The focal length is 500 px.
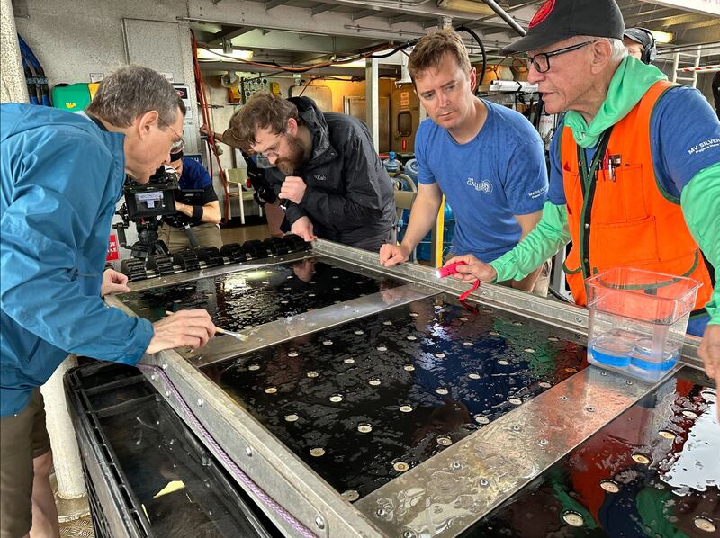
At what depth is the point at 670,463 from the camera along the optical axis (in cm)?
77

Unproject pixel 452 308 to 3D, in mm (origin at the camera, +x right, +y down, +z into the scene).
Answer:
(271, 115, 1466)

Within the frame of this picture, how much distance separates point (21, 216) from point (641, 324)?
4.17 ft

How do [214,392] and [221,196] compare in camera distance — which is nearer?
[214,392]

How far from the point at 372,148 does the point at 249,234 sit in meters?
5.25

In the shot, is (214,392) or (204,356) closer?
(214,392)

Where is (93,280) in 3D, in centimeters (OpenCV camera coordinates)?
(-67, 3, 125)

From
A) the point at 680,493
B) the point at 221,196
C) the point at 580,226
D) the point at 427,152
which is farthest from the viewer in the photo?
the point at 221,196

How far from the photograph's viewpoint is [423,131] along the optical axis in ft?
7.33

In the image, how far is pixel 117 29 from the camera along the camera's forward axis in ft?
12.2

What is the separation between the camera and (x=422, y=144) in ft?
7.36

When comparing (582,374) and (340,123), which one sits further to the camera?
(340,123)

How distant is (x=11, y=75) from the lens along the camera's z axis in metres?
1.66

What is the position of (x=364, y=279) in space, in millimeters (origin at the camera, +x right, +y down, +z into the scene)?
(18, 37, 1782)

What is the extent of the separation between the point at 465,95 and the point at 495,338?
1067 millimetres

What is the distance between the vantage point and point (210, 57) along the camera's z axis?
239 inches

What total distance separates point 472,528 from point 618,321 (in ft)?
2.15

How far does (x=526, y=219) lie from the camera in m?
1.95

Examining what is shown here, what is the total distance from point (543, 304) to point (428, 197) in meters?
1.07

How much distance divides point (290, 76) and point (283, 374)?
8.11 m

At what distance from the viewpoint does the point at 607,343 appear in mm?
1077

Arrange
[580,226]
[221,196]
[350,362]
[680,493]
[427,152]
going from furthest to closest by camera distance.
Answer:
[221,196], [427,152], [580,226], [350,362], [680,493]

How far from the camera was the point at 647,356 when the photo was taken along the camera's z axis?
103 centimetres
